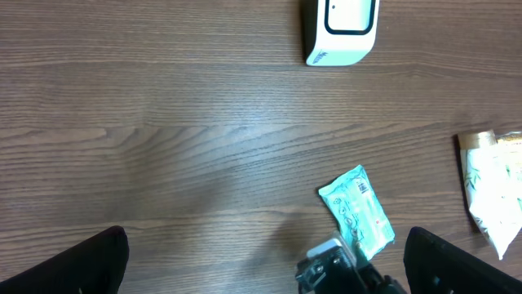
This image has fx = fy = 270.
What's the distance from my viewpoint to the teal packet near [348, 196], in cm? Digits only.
40.8
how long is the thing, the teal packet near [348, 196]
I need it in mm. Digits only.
132
